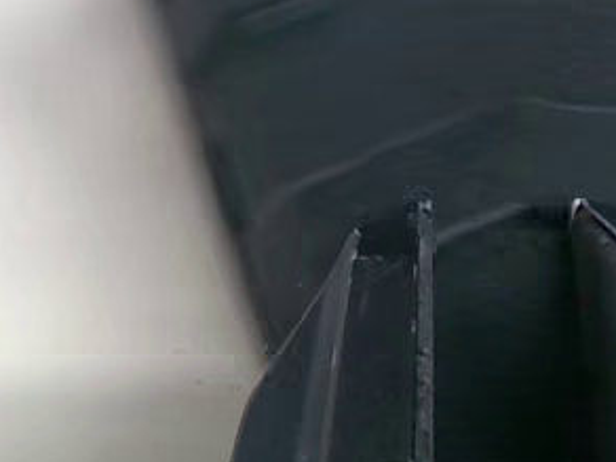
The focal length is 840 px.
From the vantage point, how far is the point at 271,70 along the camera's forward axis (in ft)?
0.38

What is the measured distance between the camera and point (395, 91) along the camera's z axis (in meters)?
0.11

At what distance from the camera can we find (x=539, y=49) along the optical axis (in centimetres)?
10.9

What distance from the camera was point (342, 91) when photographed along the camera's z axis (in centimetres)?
11.3

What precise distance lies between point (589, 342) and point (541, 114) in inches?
1.30

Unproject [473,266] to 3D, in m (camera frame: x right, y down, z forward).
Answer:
(0.019, 0.004, 0.093)

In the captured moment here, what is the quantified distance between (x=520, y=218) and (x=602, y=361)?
0.02 m

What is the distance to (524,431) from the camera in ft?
0.27

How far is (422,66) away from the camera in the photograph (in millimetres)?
112

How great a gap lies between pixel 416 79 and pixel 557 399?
0.05 metres

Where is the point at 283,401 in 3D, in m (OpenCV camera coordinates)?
(-0.002, 0.013, 0.066)

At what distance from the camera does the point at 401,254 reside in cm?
7.8

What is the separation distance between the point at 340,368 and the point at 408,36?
63mm

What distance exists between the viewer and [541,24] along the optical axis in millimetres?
111

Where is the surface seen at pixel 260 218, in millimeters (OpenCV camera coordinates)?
(-6, -2, 105)

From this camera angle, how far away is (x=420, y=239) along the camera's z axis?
3.21 inches
